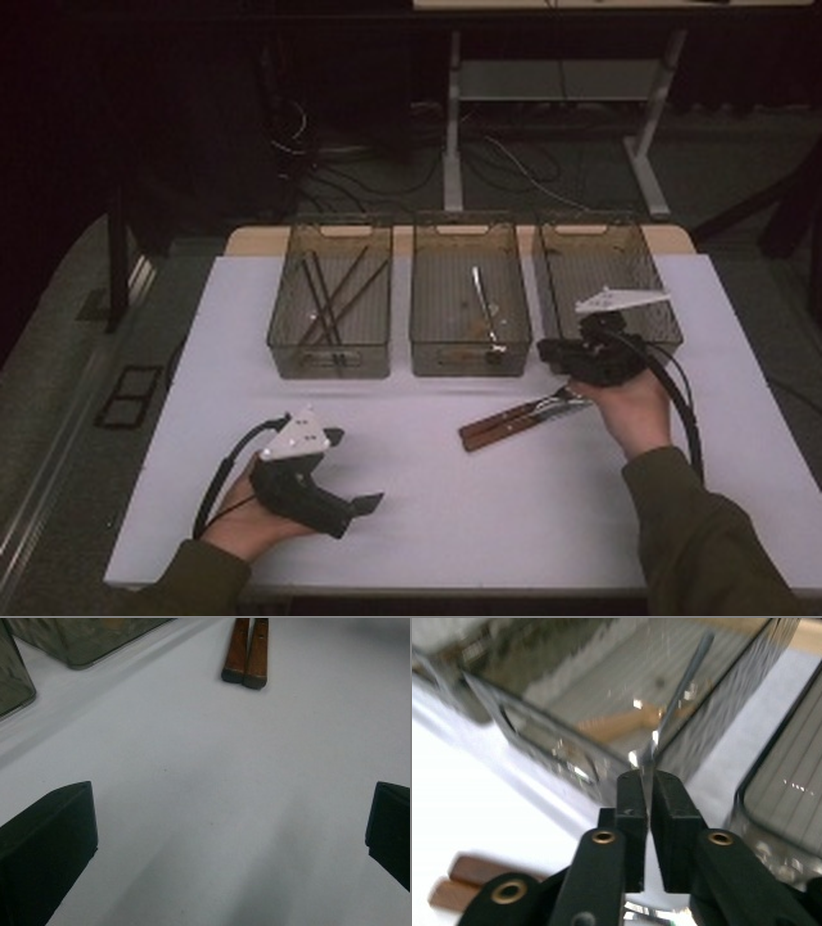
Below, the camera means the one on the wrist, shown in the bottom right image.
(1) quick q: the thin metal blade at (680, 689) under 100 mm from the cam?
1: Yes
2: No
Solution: 2
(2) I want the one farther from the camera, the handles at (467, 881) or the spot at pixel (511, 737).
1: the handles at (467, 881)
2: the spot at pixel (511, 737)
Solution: 2
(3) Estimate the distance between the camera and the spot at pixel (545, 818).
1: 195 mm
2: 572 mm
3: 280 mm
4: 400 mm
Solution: 1
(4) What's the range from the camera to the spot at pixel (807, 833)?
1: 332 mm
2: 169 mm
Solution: 2
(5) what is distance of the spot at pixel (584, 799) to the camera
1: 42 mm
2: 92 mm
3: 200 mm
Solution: 3
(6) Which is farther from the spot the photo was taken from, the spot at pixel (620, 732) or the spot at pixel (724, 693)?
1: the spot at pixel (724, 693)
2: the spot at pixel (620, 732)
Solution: 2
